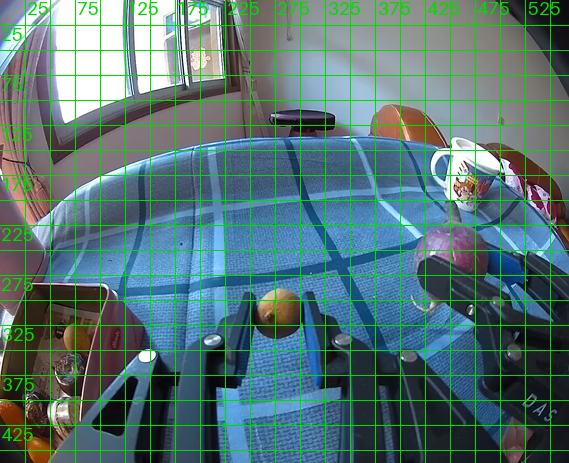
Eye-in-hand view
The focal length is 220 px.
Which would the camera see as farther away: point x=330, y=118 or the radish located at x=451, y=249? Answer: point x=330, y=118
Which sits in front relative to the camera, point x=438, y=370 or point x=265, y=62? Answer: point x=438, y=370
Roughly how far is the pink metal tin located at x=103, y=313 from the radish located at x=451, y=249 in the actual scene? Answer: 19.9 cm
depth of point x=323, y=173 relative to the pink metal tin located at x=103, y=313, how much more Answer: 17.1 cm
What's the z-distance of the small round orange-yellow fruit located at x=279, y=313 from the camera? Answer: 10.1 cm
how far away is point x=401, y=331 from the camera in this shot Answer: 13.4 cm
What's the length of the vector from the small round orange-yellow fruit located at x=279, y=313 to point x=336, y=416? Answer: 7.6 cm
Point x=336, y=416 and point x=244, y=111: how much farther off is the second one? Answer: 181.3 cm
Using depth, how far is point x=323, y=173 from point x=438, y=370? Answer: 25.1 cm
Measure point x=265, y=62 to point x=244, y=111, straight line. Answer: 64.3 cm
